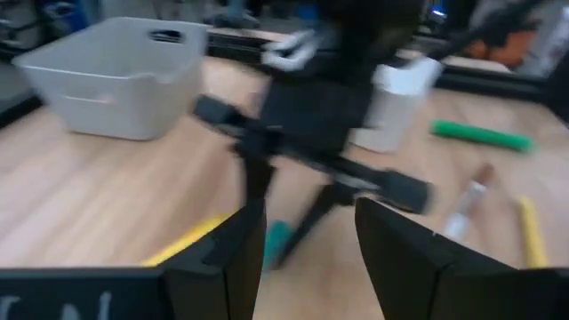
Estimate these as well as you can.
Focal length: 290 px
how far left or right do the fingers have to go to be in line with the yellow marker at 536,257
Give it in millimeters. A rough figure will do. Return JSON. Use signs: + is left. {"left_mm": -195}
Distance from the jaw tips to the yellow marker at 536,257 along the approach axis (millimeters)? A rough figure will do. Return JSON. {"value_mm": 98}
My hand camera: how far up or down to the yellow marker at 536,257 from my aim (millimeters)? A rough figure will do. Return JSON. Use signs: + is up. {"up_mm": -97}
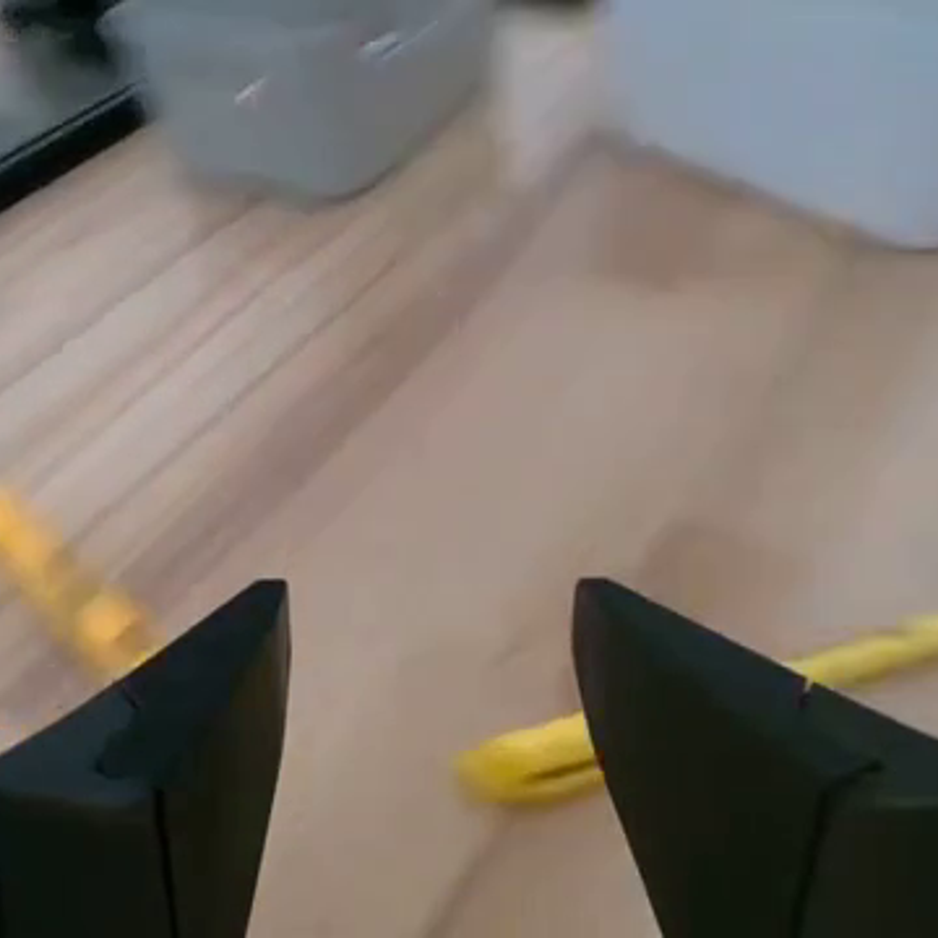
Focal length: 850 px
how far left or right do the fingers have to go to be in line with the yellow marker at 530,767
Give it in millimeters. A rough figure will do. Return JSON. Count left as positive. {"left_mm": -30}
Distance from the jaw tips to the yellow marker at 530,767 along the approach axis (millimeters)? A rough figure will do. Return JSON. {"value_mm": 69}
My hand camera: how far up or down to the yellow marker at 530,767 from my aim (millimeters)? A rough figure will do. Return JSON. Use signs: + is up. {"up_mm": -78}
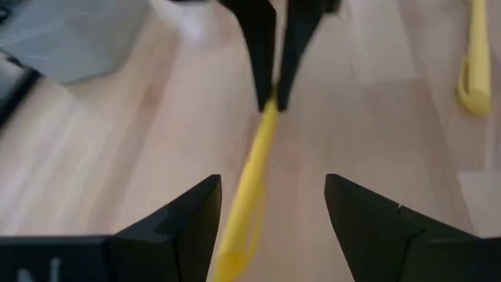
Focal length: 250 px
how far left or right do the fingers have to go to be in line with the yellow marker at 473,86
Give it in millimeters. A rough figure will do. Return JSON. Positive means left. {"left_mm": -136}
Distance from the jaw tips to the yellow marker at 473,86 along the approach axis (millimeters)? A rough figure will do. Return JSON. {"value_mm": 73}
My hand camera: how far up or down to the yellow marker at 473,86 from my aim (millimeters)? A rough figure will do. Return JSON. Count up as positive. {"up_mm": 34}
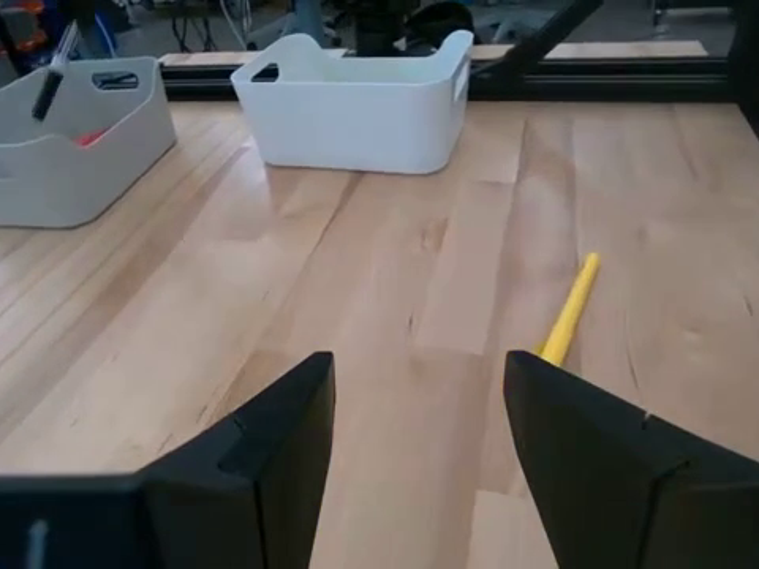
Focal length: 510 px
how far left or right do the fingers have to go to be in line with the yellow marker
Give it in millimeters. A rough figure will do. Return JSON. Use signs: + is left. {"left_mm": -99}
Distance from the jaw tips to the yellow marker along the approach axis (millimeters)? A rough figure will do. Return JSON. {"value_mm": 175}
